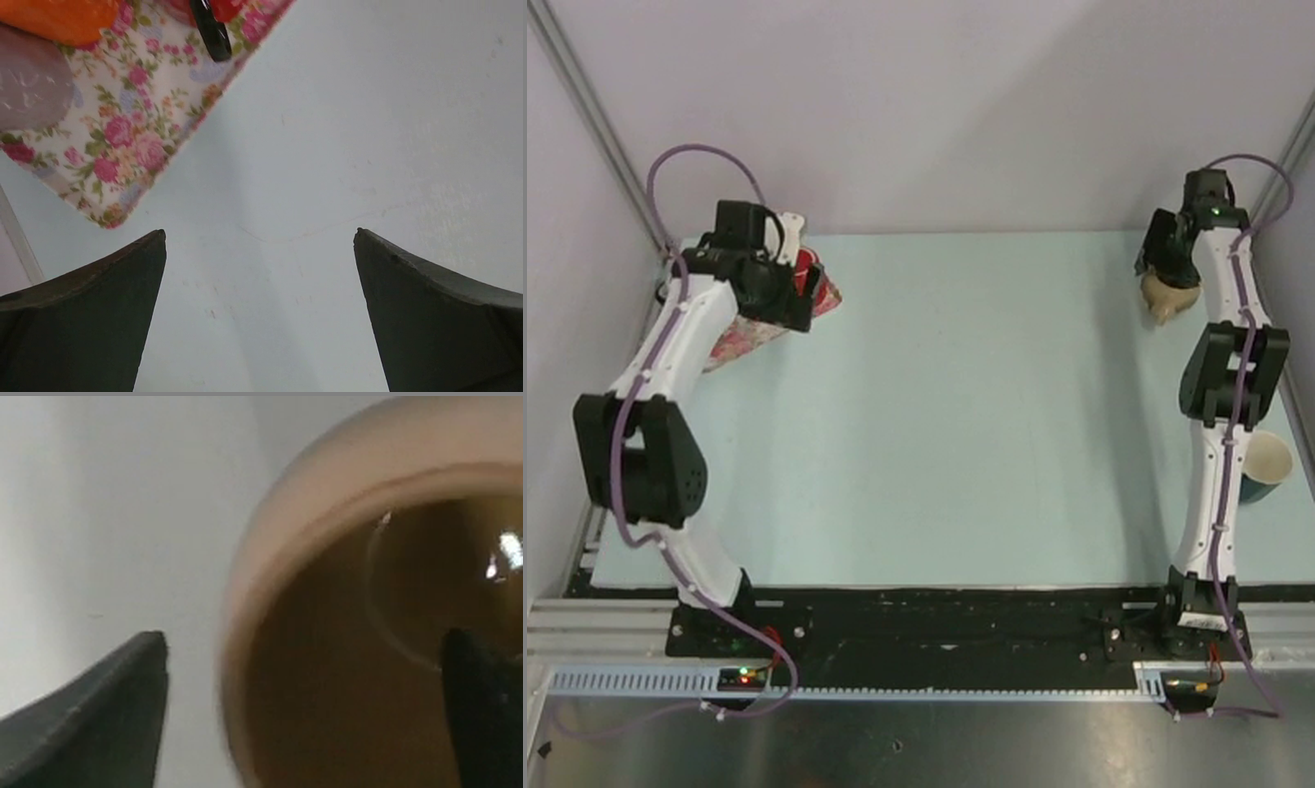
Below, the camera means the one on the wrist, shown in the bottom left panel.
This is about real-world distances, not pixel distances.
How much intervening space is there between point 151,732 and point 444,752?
0.257 feet

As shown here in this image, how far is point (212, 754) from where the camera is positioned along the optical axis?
0.765 ft

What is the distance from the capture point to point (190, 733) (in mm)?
232

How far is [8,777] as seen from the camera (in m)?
0.079

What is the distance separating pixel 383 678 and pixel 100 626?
92 millimetres

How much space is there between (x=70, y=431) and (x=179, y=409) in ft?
0.111

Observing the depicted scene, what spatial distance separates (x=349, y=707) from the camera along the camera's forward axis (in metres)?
0.178

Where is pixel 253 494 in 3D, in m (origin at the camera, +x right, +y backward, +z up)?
(-0.002, -0.202, 0.027)

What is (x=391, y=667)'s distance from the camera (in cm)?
19.0

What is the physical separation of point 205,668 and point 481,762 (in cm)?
11.9

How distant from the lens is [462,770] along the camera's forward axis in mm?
134

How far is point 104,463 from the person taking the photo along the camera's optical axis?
21.0 centimetres

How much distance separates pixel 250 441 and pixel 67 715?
0.379ft

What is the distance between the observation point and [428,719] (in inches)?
7.22

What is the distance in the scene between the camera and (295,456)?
19.6 centimetres

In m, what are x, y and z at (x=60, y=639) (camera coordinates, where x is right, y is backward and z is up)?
(-0.063, -0.232, -0.015)

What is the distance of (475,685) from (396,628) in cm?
7.4

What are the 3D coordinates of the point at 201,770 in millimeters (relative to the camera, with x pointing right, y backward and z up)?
(-19, -236, -57)
